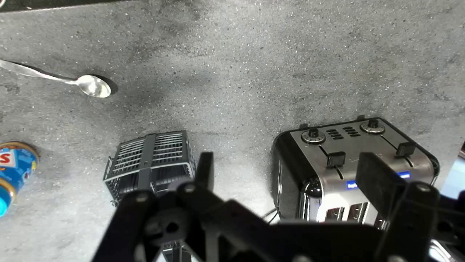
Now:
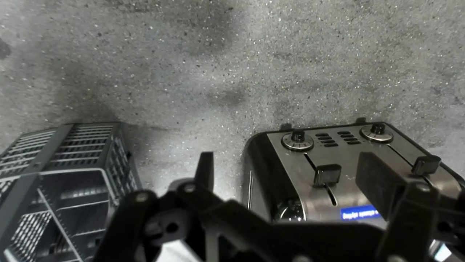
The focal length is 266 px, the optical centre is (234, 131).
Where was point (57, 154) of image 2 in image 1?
[154, 155]
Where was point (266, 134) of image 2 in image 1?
[289, 132]
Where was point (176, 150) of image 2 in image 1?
[223, 148]
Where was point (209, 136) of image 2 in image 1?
[247, 136]
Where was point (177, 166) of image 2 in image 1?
[224, 160]
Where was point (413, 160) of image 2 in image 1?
[397, 145]
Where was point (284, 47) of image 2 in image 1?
[300, 69]
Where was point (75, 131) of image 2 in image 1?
[158, 139]
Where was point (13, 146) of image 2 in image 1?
[120, 151]
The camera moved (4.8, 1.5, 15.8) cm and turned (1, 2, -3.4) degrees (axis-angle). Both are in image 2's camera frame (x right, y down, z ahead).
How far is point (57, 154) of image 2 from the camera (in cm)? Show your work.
In image 1: (154, 155)
Lens distortion: small
With the camera's turn undone = (154, 155) rotated by (-1, -2, 3.4) degrees = (142, 155)
Disparity in x = 142 - 57 = 85 px
Pixels from centre = 142 - 234 = -92 px
Depth = (focal length * move right - pixels from centre * move ahead) / disparity = (266 * 4.8 - (-92) * 15.8) / 85 = (1276.8 - (-1453.6)) / 85 = 2730.4 / 85 = 32.1 cm
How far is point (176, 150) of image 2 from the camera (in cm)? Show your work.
In image 1: (223, 148)
Lens distortion: small
With the camera's turn undone = (223, 148) rotated by (-1, -2, 3.4) degrees = (213, 152)
Disparity in x = 213 - 176 = 37 px
Pixels from centre = 213 - 234 = -21 px
Depth = (focal length * move right - pixels from centre * move ahead) / disparity = (266 * 4.8 - (-21) * 15.8) / 37 = (1276.8 - (-331.8)) / 37 = 1608.6 / 37 = 43.5 cm
